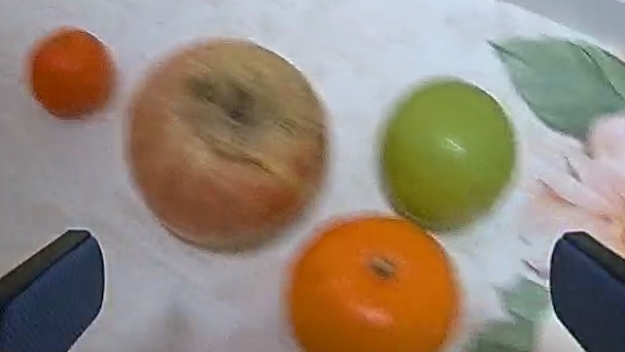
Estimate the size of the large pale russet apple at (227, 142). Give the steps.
Actual size ≈ 7.3 cm
Endpoints: (227, 39), (227, 252)
Size in the image = 252 − 39 = 213 px
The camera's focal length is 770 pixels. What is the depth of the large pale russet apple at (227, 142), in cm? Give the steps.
Depth = focal length × actual size / size in the image = 770 × 7.3 / 213 = 26.4 cm
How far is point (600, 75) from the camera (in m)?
0.325
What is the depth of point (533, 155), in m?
0.311
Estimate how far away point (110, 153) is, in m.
0.306
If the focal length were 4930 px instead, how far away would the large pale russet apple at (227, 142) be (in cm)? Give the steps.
Depth = focal length × actual size / size in the image = 4930 × 7.3 / 213 = 169.0 cm
